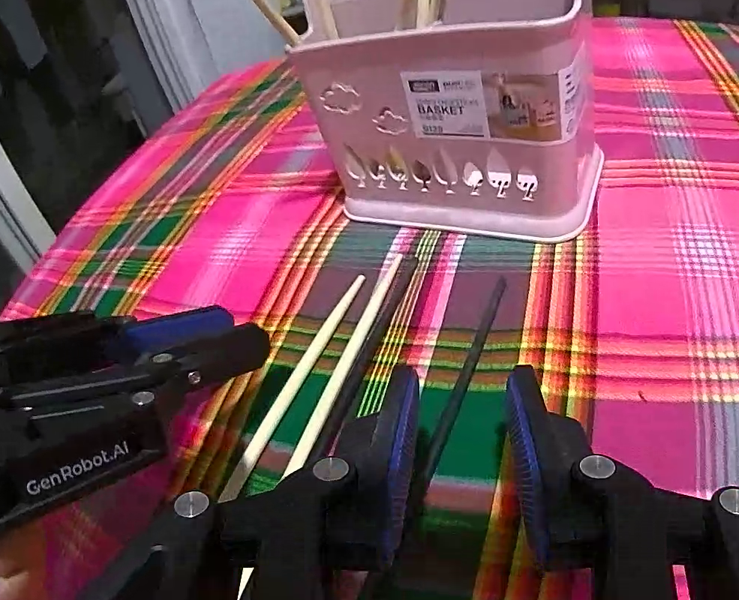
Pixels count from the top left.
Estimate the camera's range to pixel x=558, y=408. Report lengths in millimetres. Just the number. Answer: 154
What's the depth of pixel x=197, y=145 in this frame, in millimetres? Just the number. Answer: 462
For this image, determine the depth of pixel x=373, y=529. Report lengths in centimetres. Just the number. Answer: 7.1
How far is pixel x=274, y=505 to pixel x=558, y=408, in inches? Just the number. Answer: 4.5
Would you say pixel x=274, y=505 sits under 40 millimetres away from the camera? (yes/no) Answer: no
